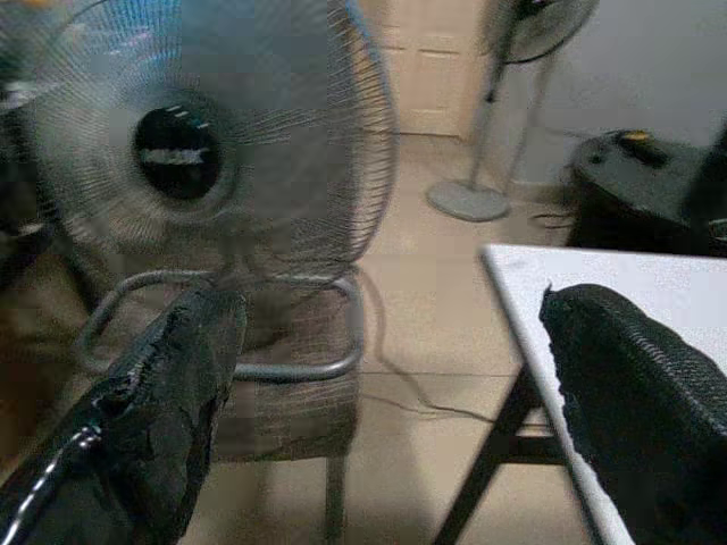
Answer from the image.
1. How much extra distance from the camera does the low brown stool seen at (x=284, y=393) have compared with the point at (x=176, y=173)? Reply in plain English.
Along the optical axis, the low brown stool seen at (x=284, y=393) lies beyond the point at (x=176, y=173) by 12.3 centimeters.
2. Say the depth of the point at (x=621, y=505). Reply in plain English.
The camera's distance to the point at (x=621, y=505) comes out to 7.5 centimeters.
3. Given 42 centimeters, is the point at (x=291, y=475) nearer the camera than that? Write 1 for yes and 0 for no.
0
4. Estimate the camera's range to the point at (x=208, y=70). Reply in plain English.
The image puts the point at (x=208, y=70) at a depth of 42.1 centimeters.
